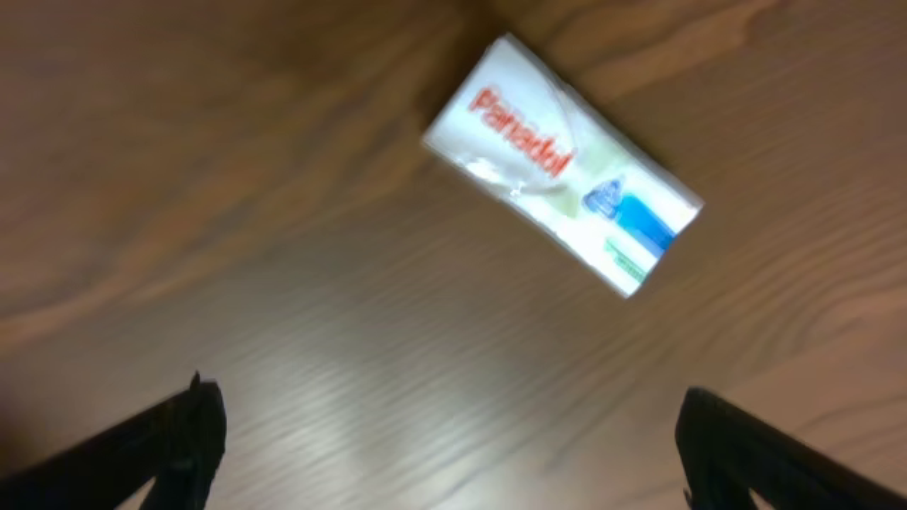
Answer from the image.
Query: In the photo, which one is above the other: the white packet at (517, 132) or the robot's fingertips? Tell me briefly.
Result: The white packet at (517, 132) appears above the robot's fingertips in the photo.
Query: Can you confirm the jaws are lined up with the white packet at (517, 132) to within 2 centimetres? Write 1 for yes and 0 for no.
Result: 0
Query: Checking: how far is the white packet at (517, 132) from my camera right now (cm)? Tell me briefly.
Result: That's 18.7 centimetres.
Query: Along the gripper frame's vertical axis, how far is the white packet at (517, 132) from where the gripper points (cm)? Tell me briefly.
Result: Go 3.8 centimetres up.
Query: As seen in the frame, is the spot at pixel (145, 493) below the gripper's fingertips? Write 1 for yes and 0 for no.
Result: 1.
